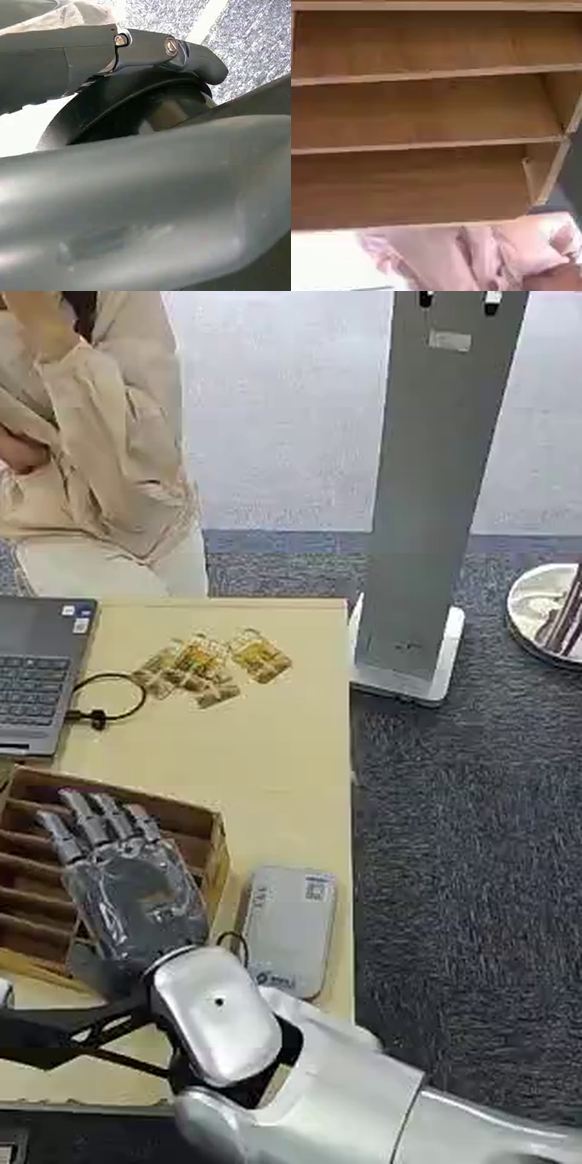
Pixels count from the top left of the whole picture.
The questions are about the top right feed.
The z-distance from the camera to the spot at (431,69) is 0.208 m.
The distance from the camera to the spot at (541,196) is 0.257 m.
The actual distance between the spot at (372,99) and the spot at (431,69) is close to 0.029 m.
Measured from the camera, the spot at (372,99) is 0.228 m away.
Looking through the camera, the spot at (469,118) is about 0.237 m away.
The distance from the camera to the spot at (546,131) is 0.244 m.
The range from the camera to the spot at (324,105) is 0.221 m.
From the lens, the spot at (488,102) is about 0.242 m away.
